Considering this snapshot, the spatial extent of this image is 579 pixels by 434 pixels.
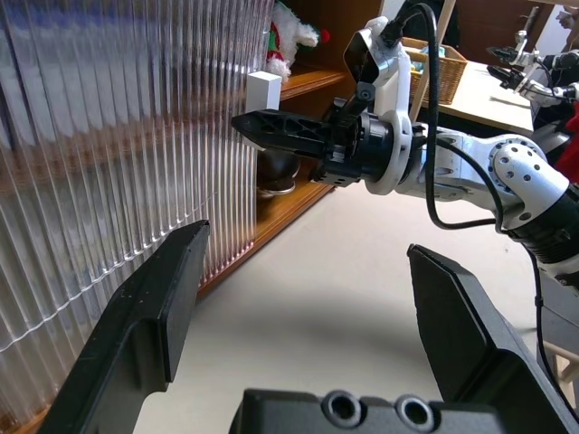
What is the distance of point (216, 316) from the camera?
30.5cm

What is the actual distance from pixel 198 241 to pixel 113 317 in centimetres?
3.3

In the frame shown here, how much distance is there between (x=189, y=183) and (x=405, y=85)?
6.73 inches

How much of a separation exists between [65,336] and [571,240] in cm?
33.9

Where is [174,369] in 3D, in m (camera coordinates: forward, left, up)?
(0.079, 0.025, -0.033)

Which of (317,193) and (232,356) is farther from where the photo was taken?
(317,193)

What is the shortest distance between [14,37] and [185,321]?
12.8 cm

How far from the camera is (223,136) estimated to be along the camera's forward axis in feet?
0.85

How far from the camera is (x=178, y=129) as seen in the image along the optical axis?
220mm

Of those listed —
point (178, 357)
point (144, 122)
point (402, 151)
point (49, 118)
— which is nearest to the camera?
point (178, 357)

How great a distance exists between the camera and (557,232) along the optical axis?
0.26 m

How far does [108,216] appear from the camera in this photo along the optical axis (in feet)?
0.66

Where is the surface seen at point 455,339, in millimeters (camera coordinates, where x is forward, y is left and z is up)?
(81, -38, -28)

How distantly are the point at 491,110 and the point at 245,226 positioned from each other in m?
1.08

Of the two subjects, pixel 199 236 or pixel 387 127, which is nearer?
pixel 199 236

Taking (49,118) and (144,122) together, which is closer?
(49,118)

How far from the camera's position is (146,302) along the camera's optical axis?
0.07 metres

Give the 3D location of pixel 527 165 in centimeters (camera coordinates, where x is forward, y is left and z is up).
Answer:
(25.5, -17.3, 3.9)

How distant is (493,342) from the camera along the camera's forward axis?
70 millimetres

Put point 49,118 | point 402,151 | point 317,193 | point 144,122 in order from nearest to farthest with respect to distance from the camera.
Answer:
point 49,118, point 144,122, point 402,151, point 317,193

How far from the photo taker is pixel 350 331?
1.026ft

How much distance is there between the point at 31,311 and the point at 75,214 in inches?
2.12

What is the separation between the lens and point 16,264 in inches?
6.45
